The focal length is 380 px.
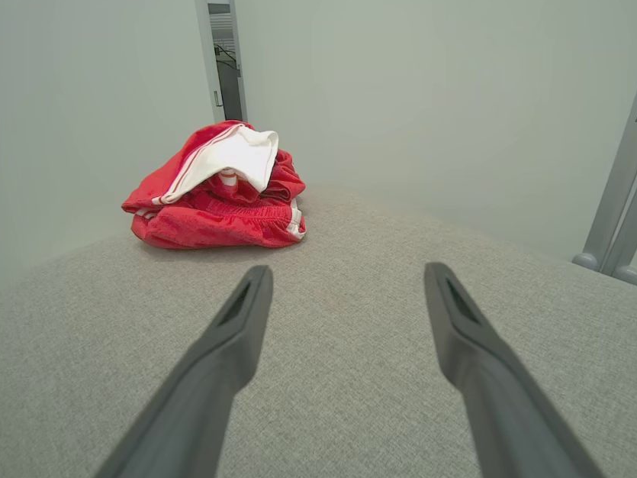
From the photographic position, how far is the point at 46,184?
761 mm

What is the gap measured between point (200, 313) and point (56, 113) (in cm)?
64.6

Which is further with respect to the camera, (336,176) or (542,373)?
(336,176)

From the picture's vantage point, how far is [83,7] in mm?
701

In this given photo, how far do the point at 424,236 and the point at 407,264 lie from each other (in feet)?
0.23

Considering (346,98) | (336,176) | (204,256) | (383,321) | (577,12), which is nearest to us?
(383,321)

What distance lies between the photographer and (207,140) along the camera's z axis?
0.49 m

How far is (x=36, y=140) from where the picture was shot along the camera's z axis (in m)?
0.73

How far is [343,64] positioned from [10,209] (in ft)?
2.48

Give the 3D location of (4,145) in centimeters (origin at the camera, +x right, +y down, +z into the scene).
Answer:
(-57.6, -17.2, 69.9)

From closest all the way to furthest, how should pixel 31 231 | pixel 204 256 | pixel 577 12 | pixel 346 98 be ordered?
1. pixel 204 256
2. pixel 577 12
3. pixel 31 231
4. pixel 346 98

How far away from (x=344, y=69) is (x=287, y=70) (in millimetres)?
206

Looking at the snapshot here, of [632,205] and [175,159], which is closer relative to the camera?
[175,159]

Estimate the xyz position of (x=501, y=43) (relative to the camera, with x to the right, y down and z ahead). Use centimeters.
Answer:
(31.1, -33.2, 62.5)

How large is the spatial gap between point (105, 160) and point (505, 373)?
908 mm

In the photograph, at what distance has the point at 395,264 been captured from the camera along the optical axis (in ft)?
1.23

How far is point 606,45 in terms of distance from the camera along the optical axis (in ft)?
1.72

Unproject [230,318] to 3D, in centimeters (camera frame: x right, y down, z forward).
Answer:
(-2.1, 1.9, 9.0)

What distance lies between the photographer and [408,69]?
0.77 metres

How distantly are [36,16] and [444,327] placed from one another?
884mm

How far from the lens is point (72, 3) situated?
690mm

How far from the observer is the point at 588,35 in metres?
0.54

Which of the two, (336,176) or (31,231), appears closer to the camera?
(31,231)
